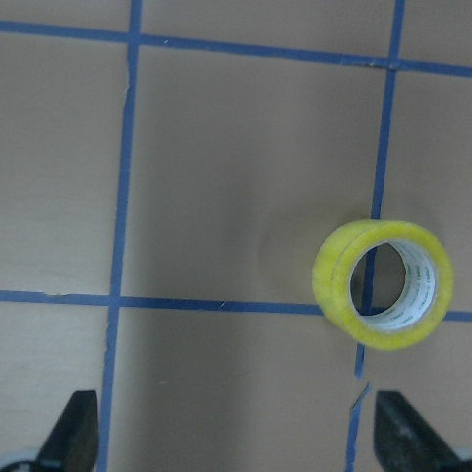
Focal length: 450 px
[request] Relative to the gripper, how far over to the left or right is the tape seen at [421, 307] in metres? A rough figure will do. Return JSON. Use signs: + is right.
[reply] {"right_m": 0.19}
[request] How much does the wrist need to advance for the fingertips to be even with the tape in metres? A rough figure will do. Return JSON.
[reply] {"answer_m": 0.24}
